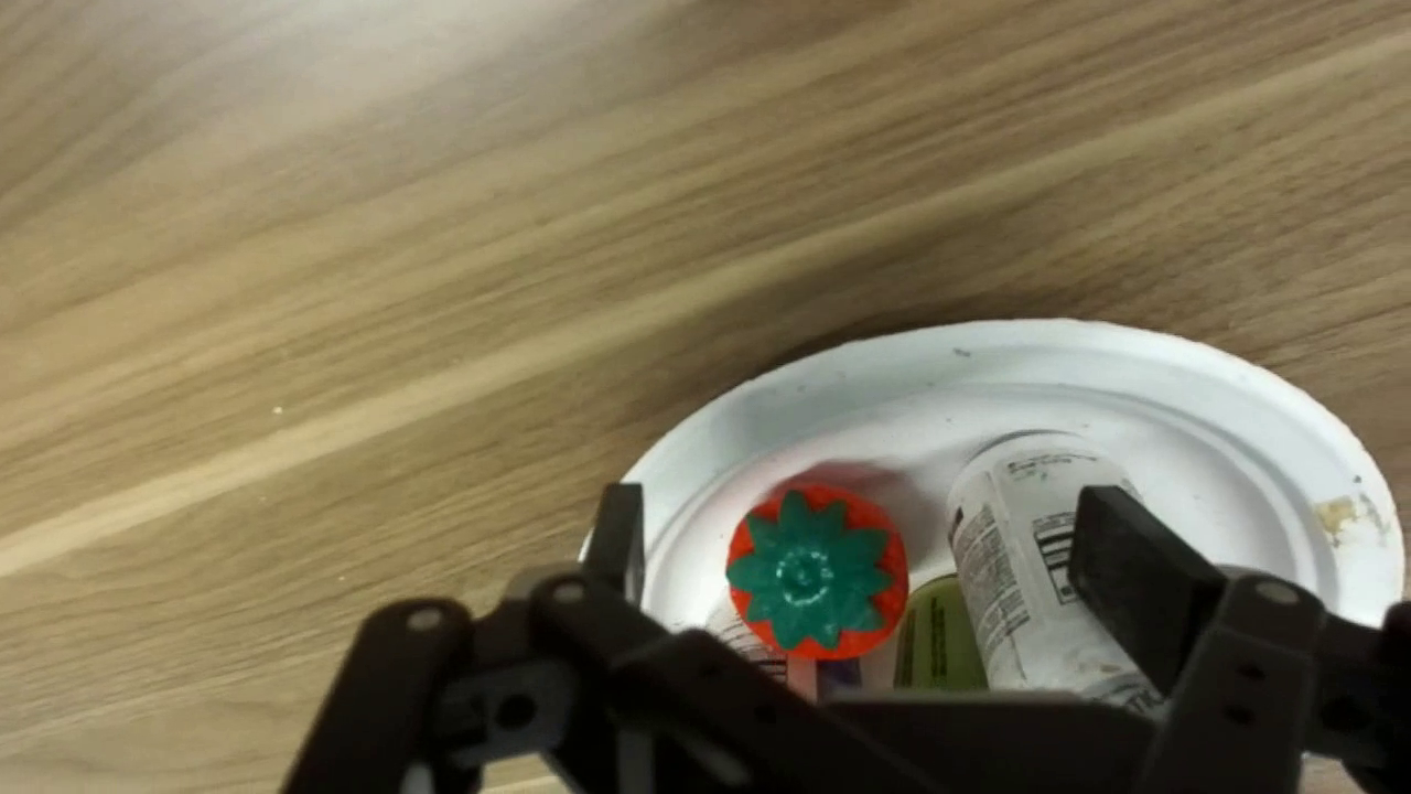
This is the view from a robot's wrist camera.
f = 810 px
The width across the red toy strawberry near (816,566) works out to 46 mm.
The red toy strawberry near (816,566) appears at a camera distance of 203 mm.
